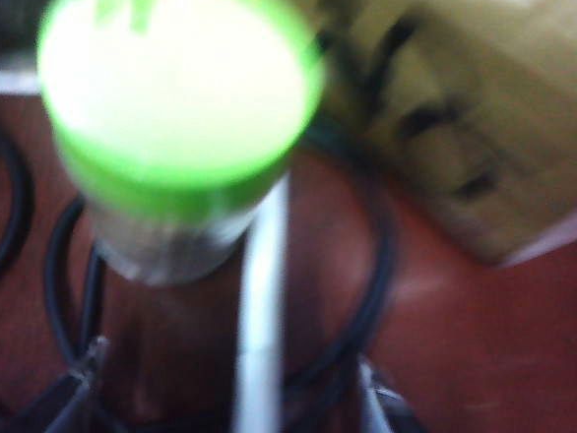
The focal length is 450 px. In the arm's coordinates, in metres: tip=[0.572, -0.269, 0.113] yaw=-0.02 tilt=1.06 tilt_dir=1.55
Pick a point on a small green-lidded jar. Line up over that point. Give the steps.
Small green-lidded jar: pixel (178, 90)
Where the gripper would land: (233, 399)
Gap right in the image ≈ -0.009 m
Gap up in the image ≈ 0.039 m
Image right, in the arm's axes = (cos(yaw), sin(yaw)) = (cos(-0.02), sin(-0.02)) = (1.000, -0.020)
Image up, in the arm's axes = (-sin(yaw), cos(yaw)) = (0.020, 1.000)
Move = gap right * image right + gap up * image up = -0.009 * (1.000, -0.020) + 0.039 * (0.020, 1.000) = (-0.008, 0.039) m
New position = tip + move = (0.572, -0.269) + (-0.008, 0.039) = (0.564, -0.230) m
Length of the move = sqrt((-0.008)^2 + 0.039^2) = 0.040 m
Lined up to begin with (within 0.02 m)? 0.040 >= 0.02, so no
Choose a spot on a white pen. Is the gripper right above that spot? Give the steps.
White pen: pixel (262, 305)
Where the gripper would land: (233, 399)
Gap right in the image ≈ 0.007 m
Gap up in the image ≈ 0.024 m
Image right, in the arm's axes = (cos(yaw), sin(yaw)) = (cos(-0.02), sin(-0.02)) = (1.000, -0.020)
Image up, in the arm's axes = (-sin(yaw), cos(yaw)) = (0.020, 1.000)
Move = gap right * image right + gap up * image up = 0.007 * (1.000, -0.020) + 0.024 * (0.020, 1.000) = (0.007, 0.024) m
New position = tip + move = (0.572, -0.269) + (0.007, 0.024) = (0.579, -0.245) m
Length of the move = sqrt(0.007^2 + 0.024^2) = 0.025 m
Lined up (within 0.02 m)? 0.025 >= 0.02, so no
